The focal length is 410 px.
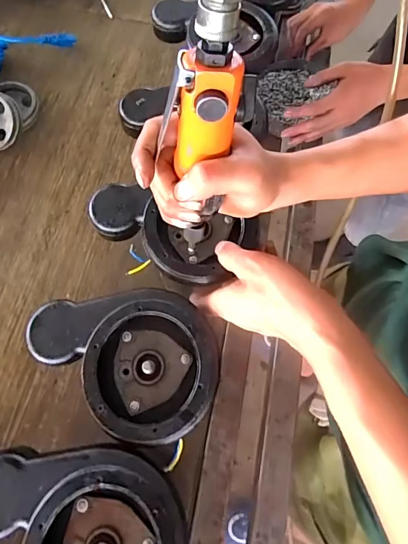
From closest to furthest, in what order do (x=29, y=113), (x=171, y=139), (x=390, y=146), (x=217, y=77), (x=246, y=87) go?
(x=217, y=77), (x=246, y=87), (x=171, y=139), (x=390, y=146), (x=29, y=113)

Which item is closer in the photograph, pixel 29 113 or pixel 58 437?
pixel 58 437

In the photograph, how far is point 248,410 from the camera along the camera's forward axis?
1.34 m

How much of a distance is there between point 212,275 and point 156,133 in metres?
0.16

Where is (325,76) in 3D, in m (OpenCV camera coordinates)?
(0.182, -0.292, 0.559)

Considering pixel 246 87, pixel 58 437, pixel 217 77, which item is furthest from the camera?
pixel 58 437

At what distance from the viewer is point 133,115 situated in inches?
17.19

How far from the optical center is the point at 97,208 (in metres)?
0.40

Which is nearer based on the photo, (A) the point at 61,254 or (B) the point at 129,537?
(B) the point at 129,537

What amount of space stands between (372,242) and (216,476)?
32.7cm

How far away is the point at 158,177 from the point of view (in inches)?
11.05

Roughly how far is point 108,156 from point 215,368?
0.40 m

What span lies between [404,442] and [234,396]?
0.958ft

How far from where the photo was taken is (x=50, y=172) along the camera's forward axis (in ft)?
2.03

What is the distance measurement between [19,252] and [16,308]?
78 mm

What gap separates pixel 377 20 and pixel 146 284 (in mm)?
825

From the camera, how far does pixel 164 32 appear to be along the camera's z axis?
0.49 metres

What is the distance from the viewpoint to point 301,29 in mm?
623

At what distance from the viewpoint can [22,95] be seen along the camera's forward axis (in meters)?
0.64

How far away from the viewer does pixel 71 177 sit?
619 millimetres

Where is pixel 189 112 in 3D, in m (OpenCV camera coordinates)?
(-0.009, -0.097, 0.231)

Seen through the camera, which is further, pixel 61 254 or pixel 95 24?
pixel 95 24

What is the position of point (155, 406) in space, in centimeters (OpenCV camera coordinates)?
(-4.3, 11.0, 38.3)
